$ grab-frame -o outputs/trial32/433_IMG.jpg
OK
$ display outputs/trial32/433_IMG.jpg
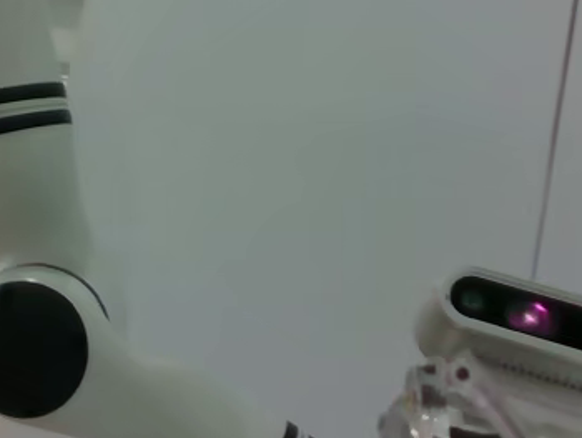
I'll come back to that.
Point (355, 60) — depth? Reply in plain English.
The distance from the camera to point (355, 60) is 70.3 cm.

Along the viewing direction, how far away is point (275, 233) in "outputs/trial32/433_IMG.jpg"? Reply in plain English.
The distance between the lens and point (275, 233) in "outputs/trial32/433_IMG.jpg" is 69.5 cm.

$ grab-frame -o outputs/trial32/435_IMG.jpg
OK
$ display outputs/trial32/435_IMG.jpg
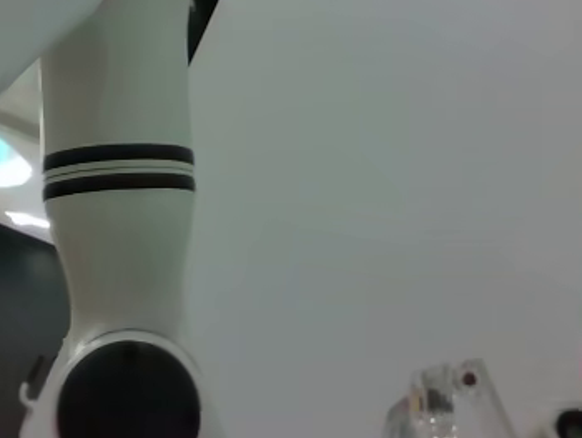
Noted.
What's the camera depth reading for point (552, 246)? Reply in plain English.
From the lens, point (552, 246) is about 70.5 cm away.

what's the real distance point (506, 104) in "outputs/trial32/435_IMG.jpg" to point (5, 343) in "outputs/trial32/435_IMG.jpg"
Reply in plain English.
The Euclidean distance from point (506, 104) in "outputs/trial32/435_IMG.jpg" to point (5, 343) in "outputs/trial32/435_IMG.jpg" measures 256.9 cm.

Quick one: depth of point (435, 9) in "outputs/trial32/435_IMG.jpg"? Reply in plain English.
Along the camera's viewing axis, point (435, 9) in "outputs/trial32/435_IMG.jpg" is 73.3 cm out.

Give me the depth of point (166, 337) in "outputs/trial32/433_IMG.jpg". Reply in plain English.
Point (166, 337) in "outputs/trial32/433_IMG.jpg" lies at roughly 68.9 cm from the camera.

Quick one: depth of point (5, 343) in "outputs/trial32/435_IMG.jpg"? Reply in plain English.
The estimated depth of point (5, 343) in "outputs/trial32/435_IMG.jpg" from the camera is 303.4 cm.

